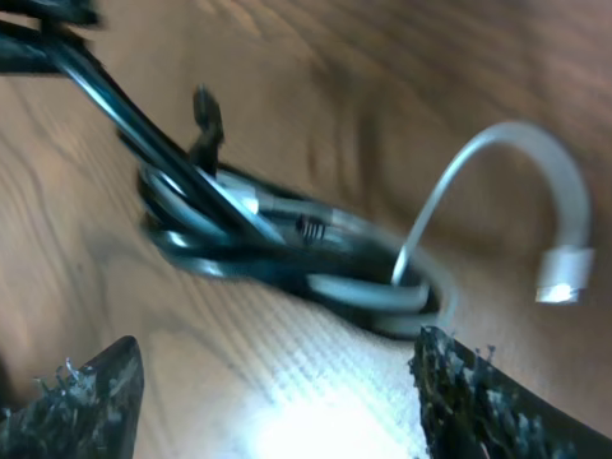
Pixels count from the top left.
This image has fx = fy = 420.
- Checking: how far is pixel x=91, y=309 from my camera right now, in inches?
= 12.8
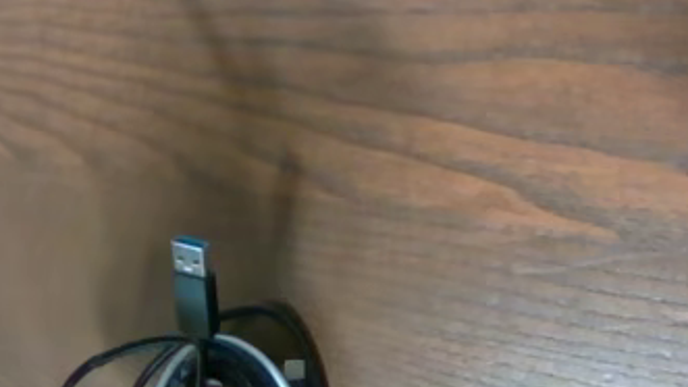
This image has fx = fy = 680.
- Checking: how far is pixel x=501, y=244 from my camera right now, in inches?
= 8.1
